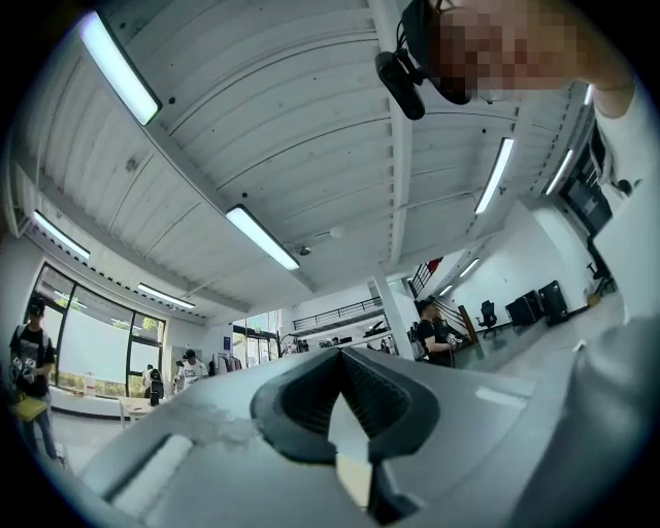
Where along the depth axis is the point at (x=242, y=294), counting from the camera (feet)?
8.1 feet.
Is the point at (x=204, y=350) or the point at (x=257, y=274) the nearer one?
The point at (x=257, y=274).
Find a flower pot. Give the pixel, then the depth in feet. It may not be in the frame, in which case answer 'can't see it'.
can't see it
